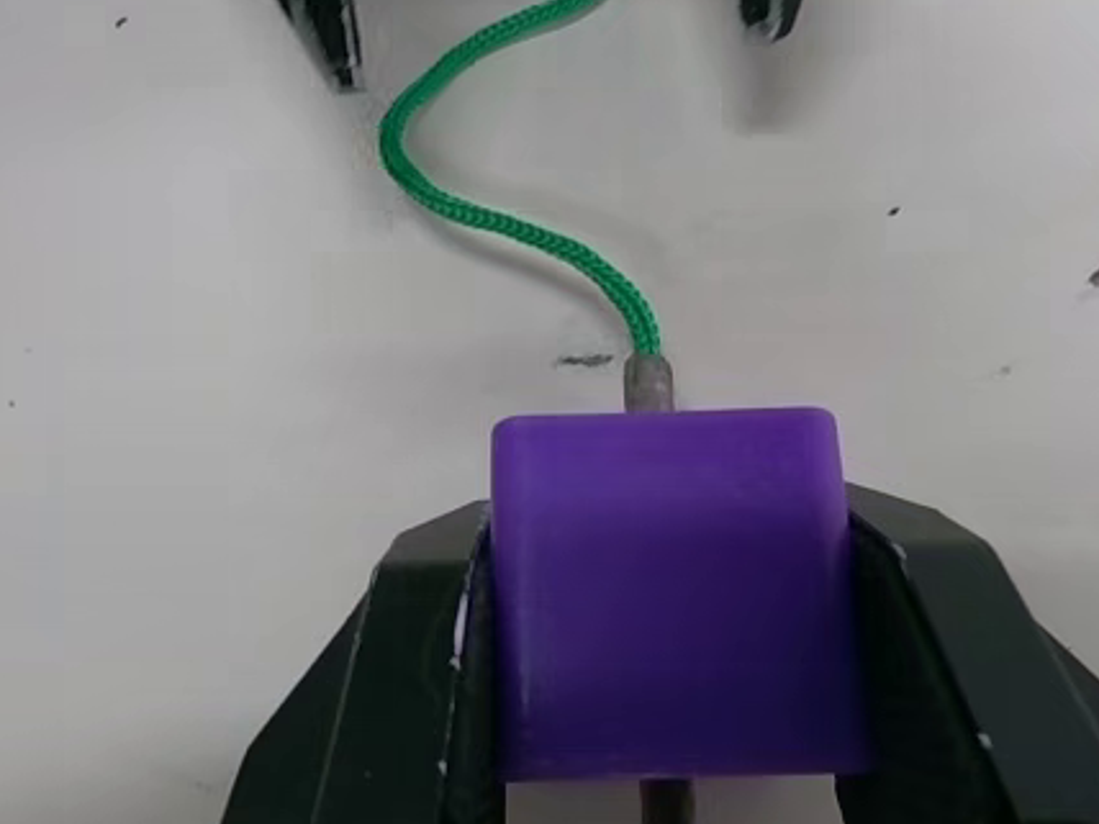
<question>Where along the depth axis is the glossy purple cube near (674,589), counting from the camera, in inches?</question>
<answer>3.1 in.</answer>
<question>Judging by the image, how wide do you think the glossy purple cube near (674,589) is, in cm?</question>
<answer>2.8 cm.</answer>
